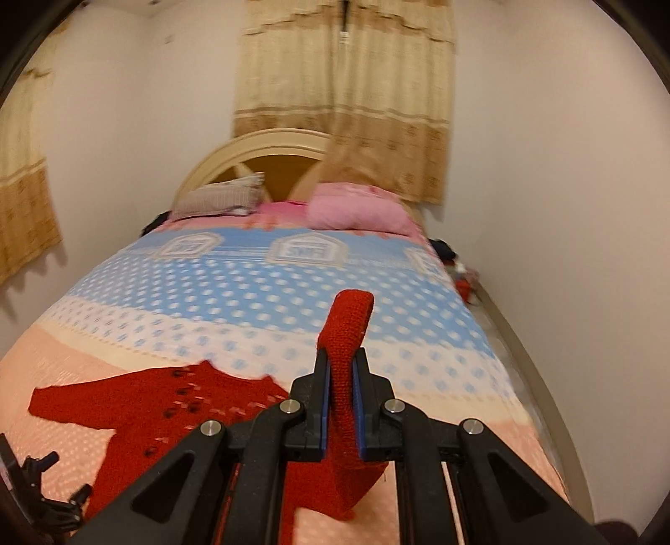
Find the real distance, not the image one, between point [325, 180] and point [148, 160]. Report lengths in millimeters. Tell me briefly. The 3D distance between point [325, 180] and point [148, 160] comes to 1619 mm.
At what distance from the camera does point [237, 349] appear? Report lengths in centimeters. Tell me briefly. The camera is separated from point [237, 349] by 53.9 cm.
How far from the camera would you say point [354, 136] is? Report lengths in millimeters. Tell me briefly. Point [354, 136] sits 1463 mm from the camera.
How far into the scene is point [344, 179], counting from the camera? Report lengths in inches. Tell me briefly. In camera coordinates, point [344, 179] has a depth of 63.3 in.
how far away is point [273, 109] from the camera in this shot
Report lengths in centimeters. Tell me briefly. The z-distance from the camera to point [273, 109] is 142.5 cm.
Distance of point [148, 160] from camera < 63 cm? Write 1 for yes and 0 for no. 0
